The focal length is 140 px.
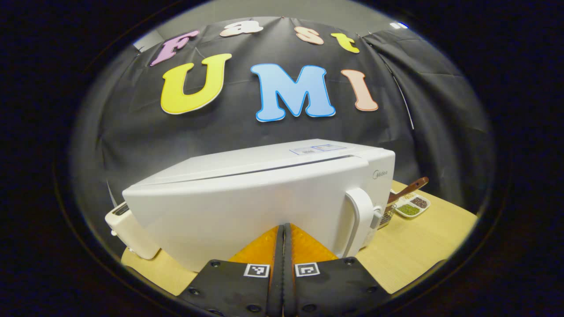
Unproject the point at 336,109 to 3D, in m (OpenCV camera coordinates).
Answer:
(0.252, -0.269, 0.570)

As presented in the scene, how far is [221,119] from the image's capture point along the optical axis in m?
0.475

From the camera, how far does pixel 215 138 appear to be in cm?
47.7

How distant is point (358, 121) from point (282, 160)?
1.971 ft

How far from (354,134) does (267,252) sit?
65.8 cm

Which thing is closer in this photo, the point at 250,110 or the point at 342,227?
the point at 342,227

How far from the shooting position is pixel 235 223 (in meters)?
0.131

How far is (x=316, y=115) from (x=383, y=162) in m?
0.453

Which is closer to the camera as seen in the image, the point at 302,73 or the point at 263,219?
the point at 263,219

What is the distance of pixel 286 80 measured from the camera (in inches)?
20.13

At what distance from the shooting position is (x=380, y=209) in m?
0.183

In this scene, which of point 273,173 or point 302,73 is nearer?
point 273,173

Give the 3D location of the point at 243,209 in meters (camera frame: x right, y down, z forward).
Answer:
(-0.038, 0.055, 0.129)

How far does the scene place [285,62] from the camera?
500mm

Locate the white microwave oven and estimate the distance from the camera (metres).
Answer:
[282,193], 0.133 metres

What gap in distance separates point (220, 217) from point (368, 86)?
93.6 centimetres

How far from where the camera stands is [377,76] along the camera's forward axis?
2.006 feet

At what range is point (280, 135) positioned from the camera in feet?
1.752
